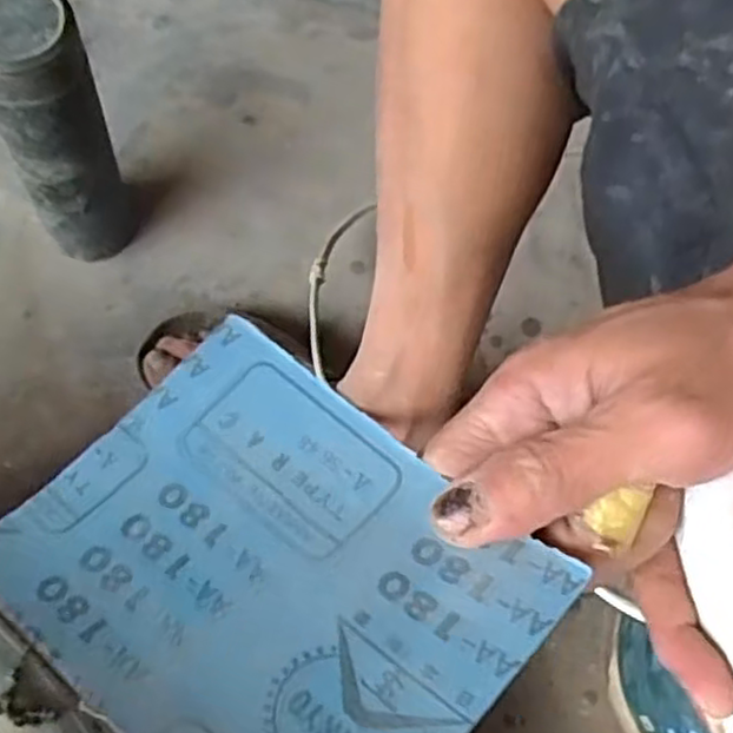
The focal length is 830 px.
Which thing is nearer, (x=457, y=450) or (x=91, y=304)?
(x=457, y=450)

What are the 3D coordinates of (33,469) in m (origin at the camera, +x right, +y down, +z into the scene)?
(-0.250, 0.077, 0.600)

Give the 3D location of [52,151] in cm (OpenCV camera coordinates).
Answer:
(-20.3, -13.8, 53.7)

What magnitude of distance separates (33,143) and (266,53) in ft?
0.955

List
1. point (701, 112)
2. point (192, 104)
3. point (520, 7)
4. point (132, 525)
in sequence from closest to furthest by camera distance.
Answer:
point (132, 525), point (701, 112), point (520, 7), point (192, 104)

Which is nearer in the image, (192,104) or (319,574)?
(319,574)

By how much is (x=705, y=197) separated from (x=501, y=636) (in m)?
0.211

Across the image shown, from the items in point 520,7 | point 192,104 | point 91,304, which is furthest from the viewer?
point 192,104

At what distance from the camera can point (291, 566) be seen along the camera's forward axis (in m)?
0.230

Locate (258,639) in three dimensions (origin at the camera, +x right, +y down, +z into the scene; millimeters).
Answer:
(-29, 73, 213)

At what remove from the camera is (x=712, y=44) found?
1.082 feet

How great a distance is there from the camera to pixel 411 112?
41.7cm

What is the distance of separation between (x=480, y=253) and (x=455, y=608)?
0.863 ft

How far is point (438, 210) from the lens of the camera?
0.435 m

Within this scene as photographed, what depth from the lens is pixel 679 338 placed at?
8.78 inches

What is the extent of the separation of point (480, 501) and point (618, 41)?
20.4 cm

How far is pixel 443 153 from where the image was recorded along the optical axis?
41.3 centimetres

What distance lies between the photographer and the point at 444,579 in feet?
0.743

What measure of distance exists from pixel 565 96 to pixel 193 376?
0.240 metres

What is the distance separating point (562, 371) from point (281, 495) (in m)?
0.088

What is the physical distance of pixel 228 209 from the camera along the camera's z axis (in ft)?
2.282

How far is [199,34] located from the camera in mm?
753
